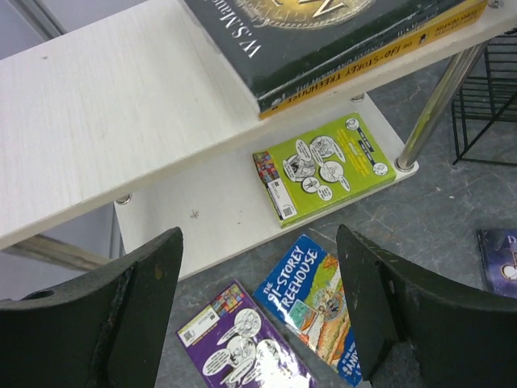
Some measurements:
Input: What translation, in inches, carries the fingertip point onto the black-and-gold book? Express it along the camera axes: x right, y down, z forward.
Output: [0.6, -4.5, 1.9]
